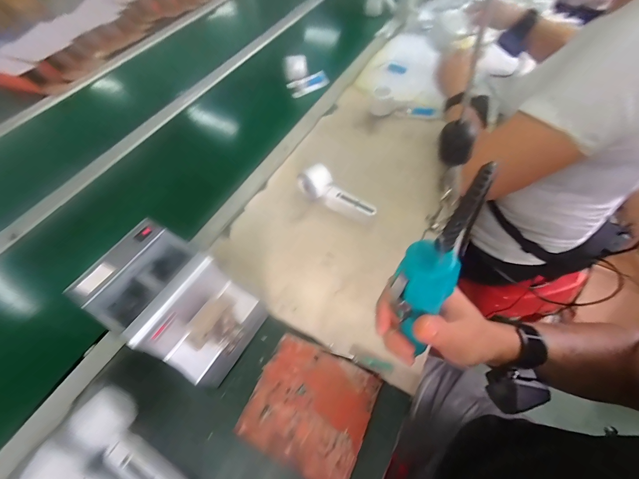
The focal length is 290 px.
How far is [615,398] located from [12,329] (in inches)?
54.88

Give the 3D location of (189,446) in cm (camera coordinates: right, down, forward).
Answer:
(-17.0, 27.2, 37.8)

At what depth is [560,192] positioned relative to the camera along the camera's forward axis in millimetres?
498

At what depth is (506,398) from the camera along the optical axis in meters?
0.287

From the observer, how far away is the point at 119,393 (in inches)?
14.90

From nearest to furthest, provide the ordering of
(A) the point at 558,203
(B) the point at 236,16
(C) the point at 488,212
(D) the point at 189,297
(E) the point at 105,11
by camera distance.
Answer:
(D) the point at 189,297, (A) the point at 558,203, (C) the point at 488,212, (E) the point at 105,11, (B) the point at 236,16

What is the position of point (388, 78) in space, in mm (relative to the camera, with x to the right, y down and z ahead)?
(194, -457, 816)

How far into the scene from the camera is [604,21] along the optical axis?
344 millimetres

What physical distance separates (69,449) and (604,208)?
2.819 ft

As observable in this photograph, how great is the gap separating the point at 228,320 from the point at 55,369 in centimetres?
91.8

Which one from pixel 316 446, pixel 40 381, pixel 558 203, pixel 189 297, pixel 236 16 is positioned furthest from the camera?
pixel 236 16

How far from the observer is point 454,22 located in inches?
22.16

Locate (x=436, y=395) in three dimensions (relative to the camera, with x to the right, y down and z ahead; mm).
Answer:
(207, 276, 510)

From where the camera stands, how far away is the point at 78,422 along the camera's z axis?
0.338 m

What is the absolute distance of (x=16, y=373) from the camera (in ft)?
2.653

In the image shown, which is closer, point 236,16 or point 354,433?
point 354,433

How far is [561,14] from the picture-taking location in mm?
974

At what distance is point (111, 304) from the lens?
34.1 cm

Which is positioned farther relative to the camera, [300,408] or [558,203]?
[558,203]

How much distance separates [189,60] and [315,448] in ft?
5.102

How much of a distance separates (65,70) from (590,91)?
4.029ft

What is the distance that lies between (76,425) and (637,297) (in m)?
1.773

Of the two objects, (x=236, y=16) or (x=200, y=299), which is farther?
(x=236, y=16)
